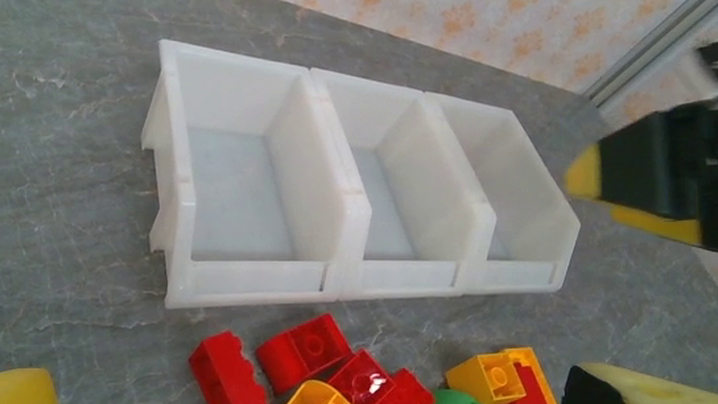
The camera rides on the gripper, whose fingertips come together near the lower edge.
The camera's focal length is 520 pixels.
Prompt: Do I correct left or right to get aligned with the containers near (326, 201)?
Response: right

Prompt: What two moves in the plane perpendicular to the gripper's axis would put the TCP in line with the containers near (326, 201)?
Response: right: 0.5 inches; down: 3.5 inches

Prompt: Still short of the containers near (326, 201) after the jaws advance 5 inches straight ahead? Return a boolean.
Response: true

